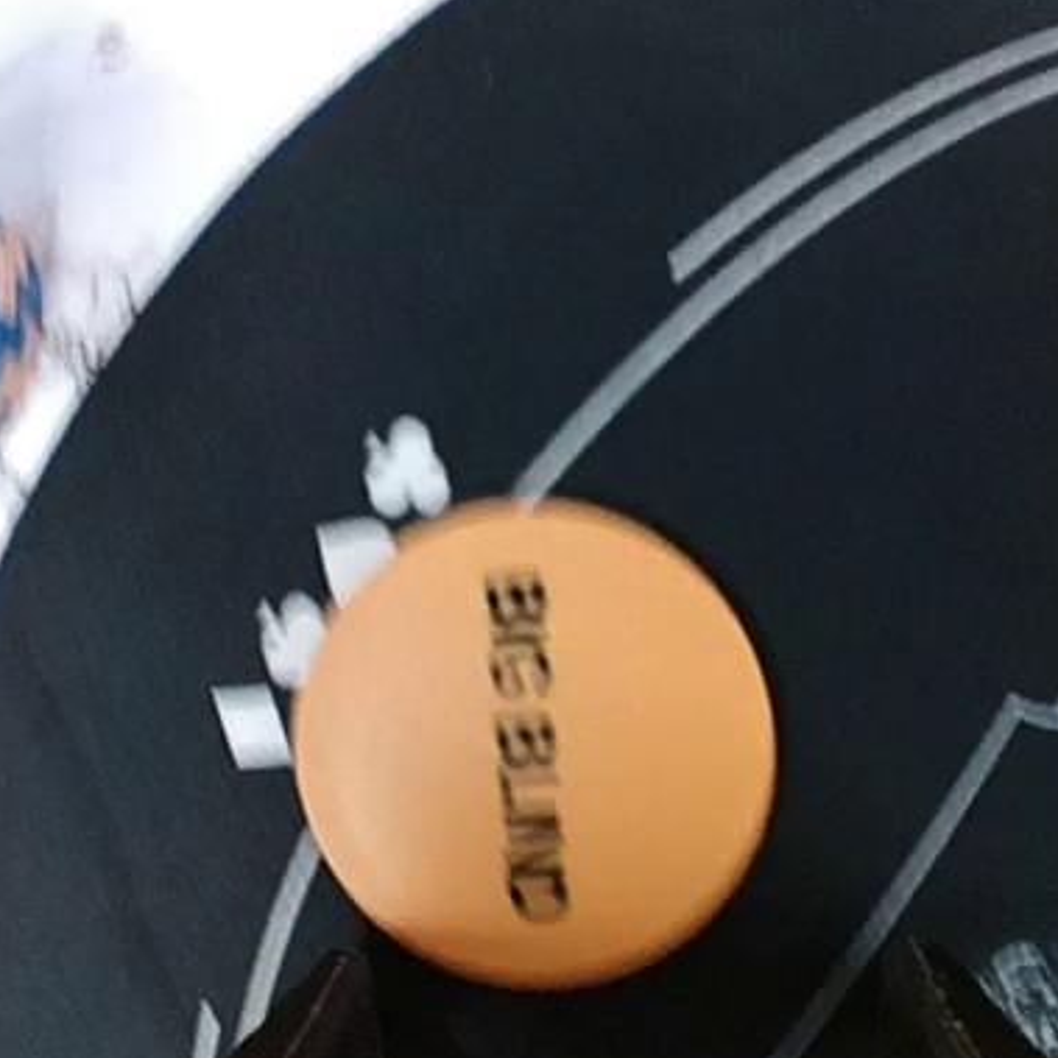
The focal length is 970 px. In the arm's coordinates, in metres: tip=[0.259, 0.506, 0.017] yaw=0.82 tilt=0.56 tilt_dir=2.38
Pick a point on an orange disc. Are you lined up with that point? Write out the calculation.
Orange disc: pixel (537, 727)
Going straight down, the gripper lands at: (632, 993)
Error right in the image ≈ -0.010 m
Error up in the image ≈ 0.031 m
Image right, in the arm's axes = (cos(yaw), sin(yaw)) = (cos(0.82), sin(0.82)) = (0.682, 0.731)
Image up, in the arm's axes = (-sin(yaw), cos(yaw)) = (-0.731, 0.682)
Move = error right × image right + error up × image up = -0.010 × (0.682, 0.731) + 0.031 × (-0.731, 0.682) = (-0.029, 0.014) m
Goal = tip + move = (0.259, 0.506) + (-0.029, 0.014) = (0.230, 0.520) m
Length of the move = √((-0.029)² + 0.014²) = 0.032 m
Lined up (within 0.02 m)? 0.032 ≥ 0.02, so no
